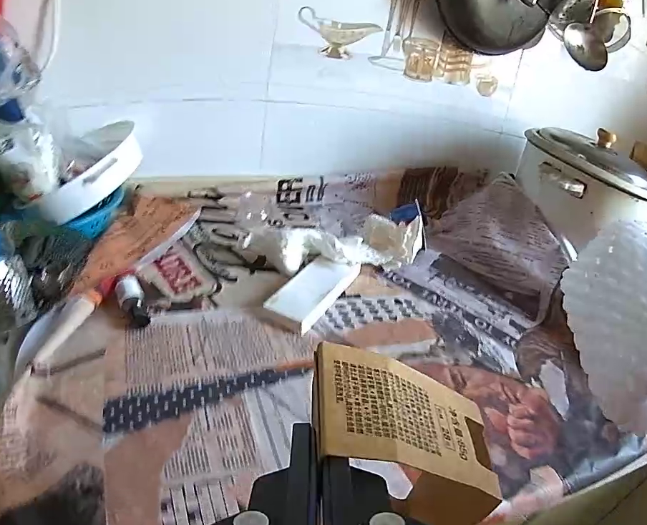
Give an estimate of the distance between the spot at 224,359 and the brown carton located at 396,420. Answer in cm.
29.0
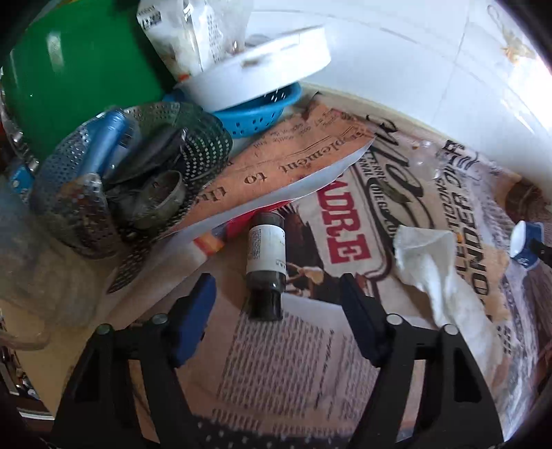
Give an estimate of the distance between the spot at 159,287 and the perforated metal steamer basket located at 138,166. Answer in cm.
8.5
